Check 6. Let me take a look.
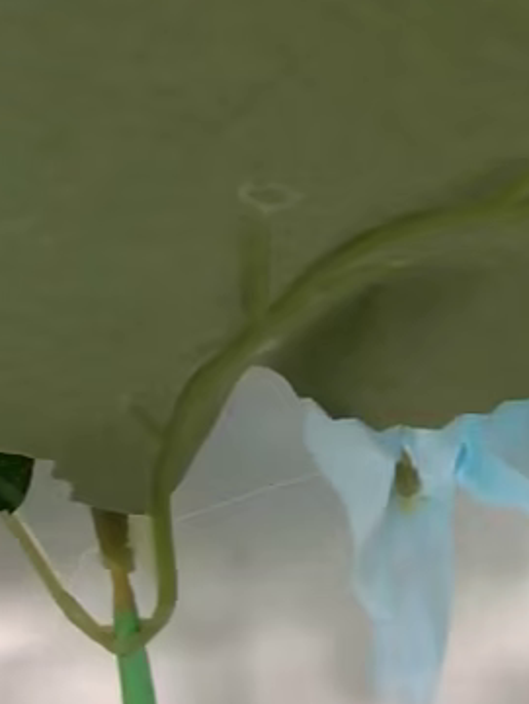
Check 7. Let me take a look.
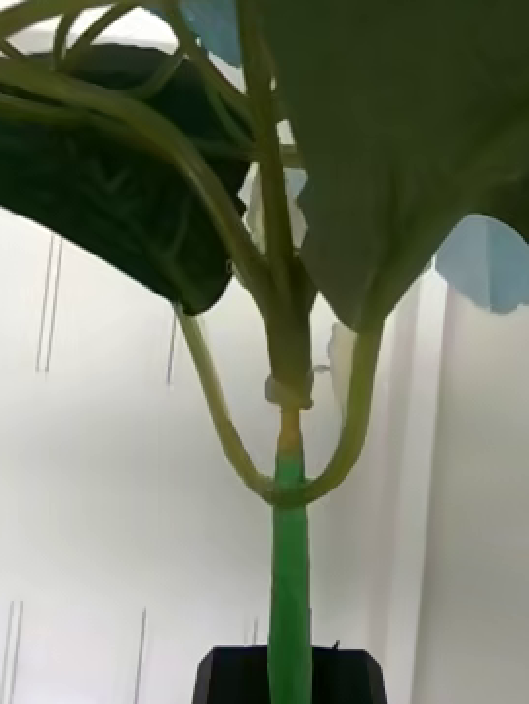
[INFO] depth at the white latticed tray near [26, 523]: 364 millimetres.
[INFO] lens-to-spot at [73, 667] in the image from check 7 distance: 366 millimetres.
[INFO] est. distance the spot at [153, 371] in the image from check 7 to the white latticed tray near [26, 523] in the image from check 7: 91 millimetres.
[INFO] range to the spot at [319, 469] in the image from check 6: 147 millimetres.
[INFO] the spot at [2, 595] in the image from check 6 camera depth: 134 millimetres.
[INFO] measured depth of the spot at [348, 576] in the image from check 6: 148 millimetres.
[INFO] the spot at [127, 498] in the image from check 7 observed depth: 365 millimetres.
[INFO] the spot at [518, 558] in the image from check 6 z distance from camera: 156 millimetres.
